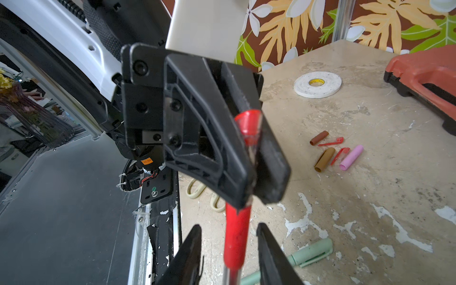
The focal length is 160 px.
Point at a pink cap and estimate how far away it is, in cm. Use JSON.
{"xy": [353, 154], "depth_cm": 28.9}
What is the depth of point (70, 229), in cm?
35.7
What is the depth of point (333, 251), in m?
0.222
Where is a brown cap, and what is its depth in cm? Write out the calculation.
Pixel: (323, 134)
Opposite edges: (310, 144), (327, 131)
Size in the image = √((327 − 310)² + (144 − 131)²) = 21 px
True size ≈ 4.6 cm
Distance from the camera = focal length × true size / size in the image = 160 × 4.6 / 21 = 35.0 cm
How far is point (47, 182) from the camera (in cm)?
49.4
